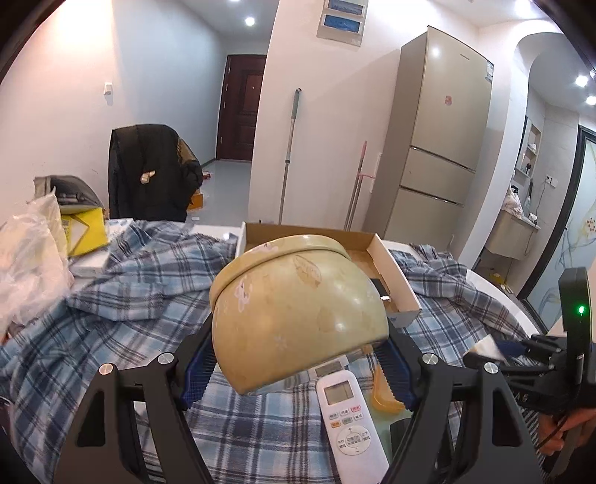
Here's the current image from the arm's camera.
**Question:** What's the additional depth of the plaid cloth at (112, 317) compared with the lidded yellow-green ceramic pot at (298, 317)? Roughly is fine. Reply in plain English.
**Answer:** It's 5 inches farther away.

**Question:** How far back from the lens is the white remote control at (350, 428)? Roughly is fine. Reply in plain English.
**Answer:** The white remote control at (350, 428) sits about 6 inches away.

**Question:** Give me the difference in range between the spot at pixel (164, 144) and the spot at pixel (270, 378), the first being farther. Roughly is fine. Reply in plain English.
**Answer:** It's 40 inches deeper.

**Question:** Say the depth of the spot at pixel (185, 231). Roughly is fine. Reply in plain English.
**Answer:** I'd say 16 inches.

**Question:** What's the camera depth reading for the spot at pixel (407, 299)? Roughly is fine. Reply in plain English.
**Answer:** Approximately 12 inches.

**Question:** Which object lies further away from the lens, the spot at pixel (227, 336) or the spot at pixel (132, 328)? Reply in plain English.
**Answer:** That's the spot at pixel (132, 328).

